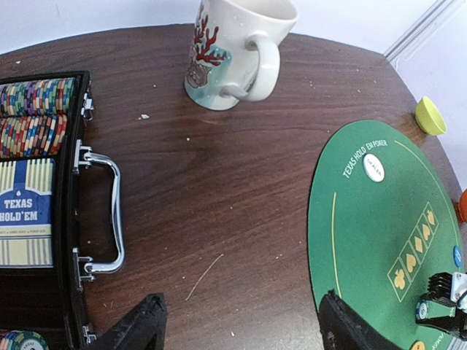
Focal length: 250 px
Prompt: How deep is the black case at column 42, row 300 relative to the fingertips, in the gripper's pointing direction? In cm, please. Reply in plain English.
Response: The black case at column 42, row 300 lies ahead of the gripper tips, along the gripper axis, by 2.0 centimeters.

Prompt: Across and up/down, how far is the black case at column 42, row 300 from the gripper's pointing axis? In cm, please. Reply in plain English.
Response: The alignment correction needed for the black case at column 42, row 300 in the gripper's frame is 16.3 centimeters to the left and 6.0 centimeters down.

